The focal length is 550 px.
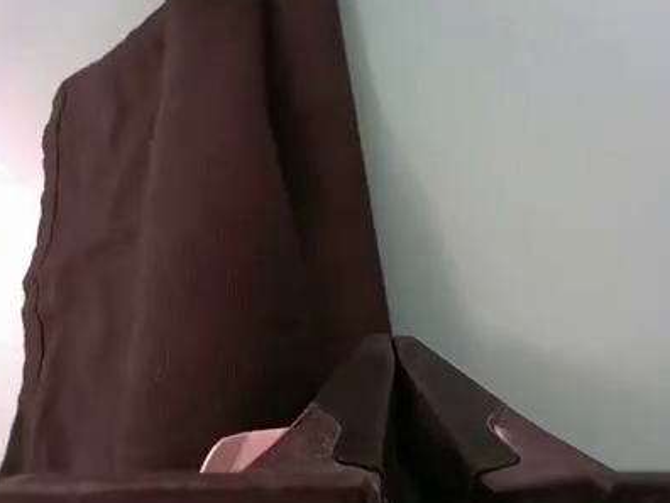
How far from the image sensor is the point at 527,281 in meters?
0.12

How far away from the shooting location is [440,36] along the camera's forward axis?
161 millimetres

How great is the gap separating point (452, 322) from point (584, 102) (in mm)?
60

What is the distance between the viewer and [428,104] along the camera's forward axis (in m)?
0.16

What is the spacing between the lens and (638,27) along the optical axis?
125mm

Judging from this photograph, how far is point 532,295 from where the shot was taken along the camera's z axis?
123mm

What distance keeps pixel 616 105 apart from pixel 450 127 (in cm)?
4.1

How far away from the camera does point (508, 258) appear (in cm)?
12.9

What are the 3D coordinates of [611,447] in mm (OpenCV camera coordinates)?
(54, 38, 105)

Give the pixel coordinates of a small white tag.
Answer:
(236, 454)

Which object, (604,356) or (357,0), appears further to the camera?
(357,0)

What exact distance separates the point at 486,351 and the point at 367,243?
42 mm

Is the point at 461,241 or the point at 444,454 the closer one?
the point at 444,454

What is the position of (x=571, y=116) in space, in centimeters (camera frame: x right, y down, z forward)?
(5.6, -3.2, 12.9)

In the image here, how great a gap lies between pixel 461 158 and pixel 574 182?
31 millimetres

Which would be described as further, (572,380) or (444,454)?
(572,380)

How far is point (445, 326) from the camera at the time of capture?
0.439ft

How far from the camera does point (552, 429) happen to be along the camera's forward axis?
112 millimetres
